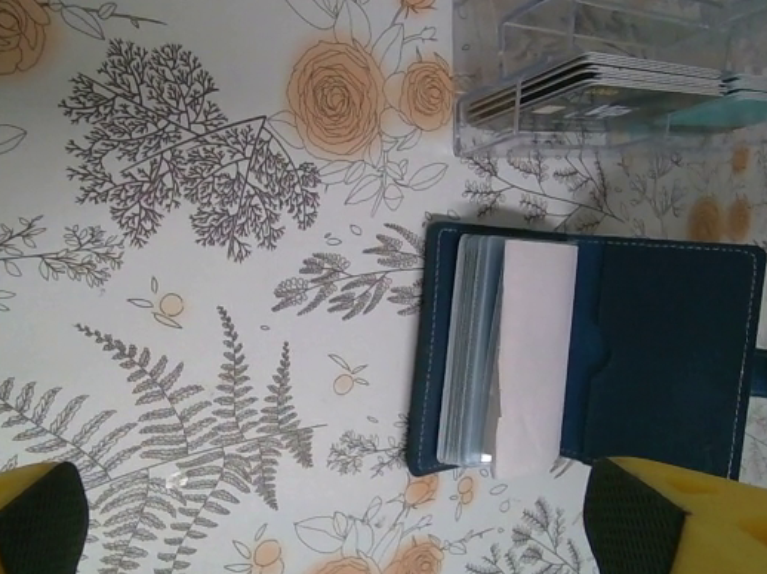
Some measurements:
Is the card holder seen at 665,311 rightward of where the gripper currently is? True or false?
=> True
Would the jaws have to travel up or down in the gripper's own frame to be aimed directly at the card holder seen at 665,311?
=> Down
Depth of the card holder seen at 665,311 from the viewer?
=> 9 in
